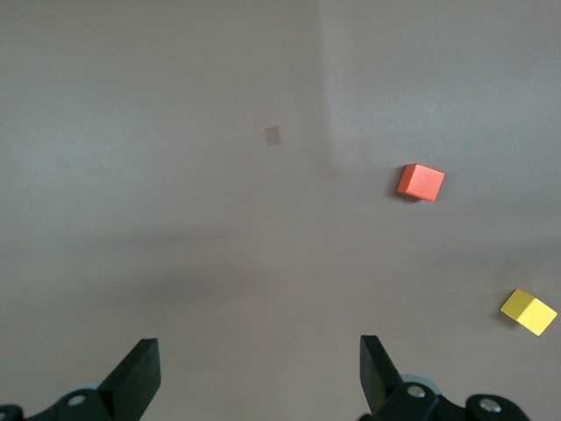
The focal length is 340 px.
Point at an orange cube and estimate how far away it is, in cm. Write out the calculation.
Location: (422, 181)
Endpoints: (402, 175), (439, 188)
Apparent span = sqrt((439 - 402)^2 + (188 - 175)^2) = 39 px
True span: about 6.0 cm
Depth = focal length * true span / apparent span = 340 * 6.0 / 39 = 52.3 cm
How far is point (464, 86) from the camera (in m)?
0.567
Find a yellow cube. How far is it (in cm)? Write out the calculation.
Location: (522, 306)
Endpoints: (520, 323), (537, 299)
Apparent span = sqrt((537 - 520)^2 + (323 - 299)^2) = 29 px
True span: about 4.8 cm
Depth = focal length * true span / apparent span = 340 * 4.8 / 29 = 56.3 cm
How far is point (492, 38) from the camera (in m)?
0.557
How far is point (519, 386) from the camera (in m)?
0.632
